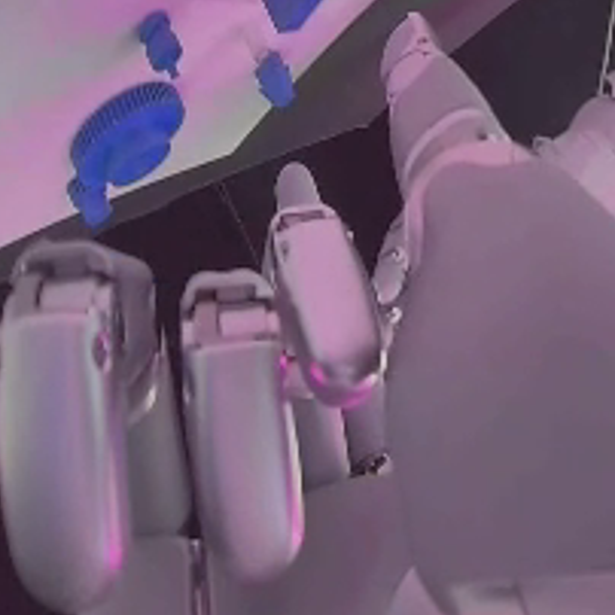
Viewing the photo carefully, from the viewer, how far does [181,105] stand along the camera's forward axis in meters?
0.201

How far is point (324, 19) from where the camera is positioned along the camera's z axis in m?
0.234

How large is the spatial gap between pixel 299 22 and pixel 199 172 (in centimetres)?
24.4

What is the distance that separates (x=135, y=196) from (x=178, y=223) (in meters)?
0.617

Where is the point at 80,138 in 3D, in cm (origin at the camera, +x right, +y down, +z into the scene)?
(-11.0, -5.8, 17.6)

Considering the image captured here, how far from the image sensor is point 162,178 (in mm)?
309

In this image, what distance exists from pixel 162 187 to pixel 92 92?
177mm

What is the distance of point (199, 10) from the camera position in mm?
156

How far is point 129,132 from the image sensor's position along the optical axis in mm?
184

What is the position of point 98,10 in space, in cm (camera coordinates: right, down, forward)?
(-7.6, -7.6, 11.9)

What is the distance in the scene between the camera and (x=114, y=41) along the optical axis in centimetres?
13.9

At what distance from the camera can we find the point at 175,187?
0.353 metres

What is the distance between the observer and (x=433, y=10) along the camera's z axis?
13.19 inches

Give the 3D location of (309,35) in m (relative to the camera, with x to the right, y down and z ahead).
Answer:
(-0.004, -0.139, 0.243)

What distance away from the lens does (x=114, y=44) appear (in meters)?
0.140
